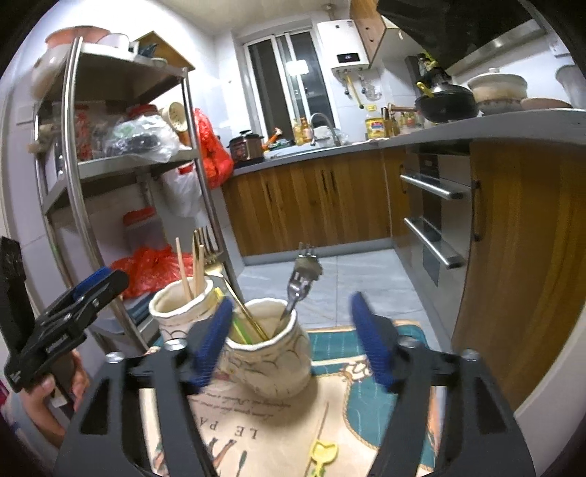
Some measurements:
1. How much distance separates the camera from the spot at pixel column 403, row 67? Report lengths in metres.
Roughly 1.289 metres.
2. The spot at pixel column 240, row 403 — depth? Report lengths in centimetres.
Maybe 21.4 centimetres.
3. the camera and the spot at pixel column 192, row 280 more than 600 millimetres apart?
no
